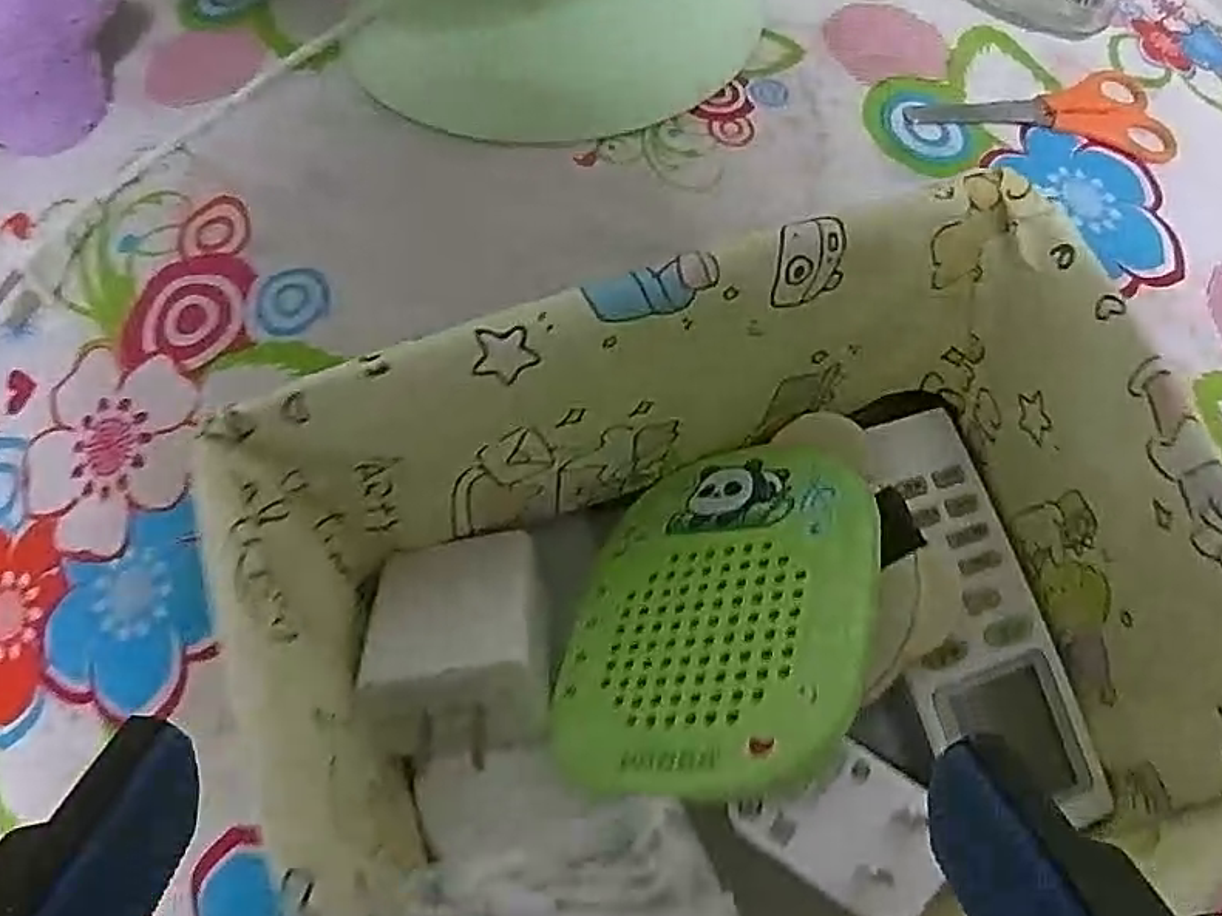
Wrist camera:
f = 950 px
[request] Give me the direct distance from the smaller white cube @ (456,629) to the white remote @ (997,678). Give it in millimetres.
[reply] It comes to 133 millimetres.
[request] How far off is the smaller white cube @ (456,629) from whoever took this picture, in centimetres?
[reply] Somewhere near 21.0 centimetres.
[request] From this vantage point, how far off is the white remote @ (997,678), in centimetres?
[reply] 21.4 centimetres.
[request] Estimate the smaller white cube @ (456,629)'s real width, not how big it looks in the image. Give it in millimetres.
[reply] I'd say 42 millimetres.
